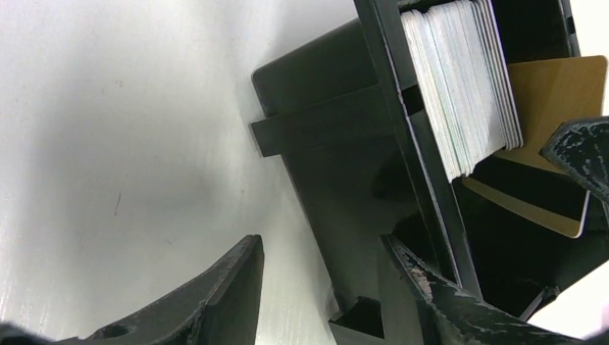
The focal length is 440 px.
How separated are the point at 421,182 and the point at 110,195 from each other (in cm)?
9.6

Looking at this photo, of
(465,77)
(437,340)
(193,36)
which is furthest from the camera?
(193,36)

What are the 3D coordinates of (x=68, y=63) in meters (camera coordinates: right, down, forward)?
(-0.072, -0.033, 0.138)

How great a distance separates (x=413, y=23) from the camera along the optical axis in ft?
0.389

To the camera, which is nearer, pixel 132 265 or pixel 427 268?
pixel 427 268

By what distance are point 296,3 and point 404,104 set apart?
10.2 cm

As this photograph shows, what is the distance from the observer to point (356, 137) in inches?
5.19

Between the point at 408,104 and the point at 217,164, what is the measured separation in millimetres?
80

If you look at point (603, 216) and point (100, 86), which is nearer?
point (100, 86)

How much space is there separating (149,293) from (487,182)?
142mm

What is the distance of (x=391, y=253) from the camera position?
0.121m

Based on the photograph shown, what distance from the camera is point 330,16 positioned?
0.202 metres

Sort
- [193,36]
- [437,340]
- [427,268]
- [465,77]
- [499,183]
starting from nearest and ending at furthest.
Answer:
1. [437,340]
2. [427,268]
3. [465,77]
4. [193,36]
5. [499,183]

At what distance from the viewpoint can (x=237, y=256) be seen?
12.0 centimetres

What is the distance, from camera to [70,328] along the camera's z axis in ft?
0.434

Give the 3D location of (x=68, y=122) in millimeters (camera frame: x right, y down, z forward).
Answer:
(-71, -15, 137)

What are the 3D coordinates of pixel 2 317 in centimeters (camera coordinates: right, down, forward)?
(-8.3, 4.0, 12.3)

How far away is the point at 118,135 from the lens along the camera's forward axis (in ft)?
0.476

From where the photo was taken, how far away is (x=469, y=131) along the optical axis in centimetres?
13.4

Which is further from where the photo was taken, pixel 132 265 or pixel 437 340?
pixel 132 265

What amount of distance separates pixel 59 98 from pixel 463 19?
0.124m

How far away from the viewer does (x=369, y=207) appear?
5.66 inches

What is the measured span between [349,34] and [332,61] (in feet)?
0.039
